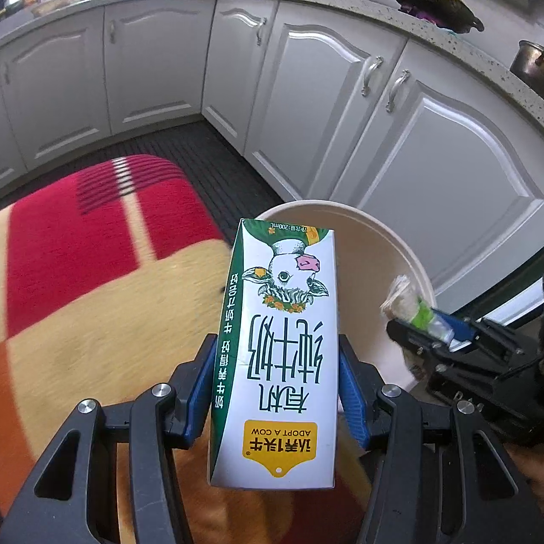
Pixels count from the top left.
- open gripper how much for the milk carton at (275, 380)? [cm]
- It's about 4.7 cm across.
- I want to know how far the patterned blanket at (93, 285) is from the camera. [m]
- It's 0.150 m away.
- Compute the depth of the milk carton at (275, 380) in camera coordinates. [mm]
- About 93 mm from the camera.
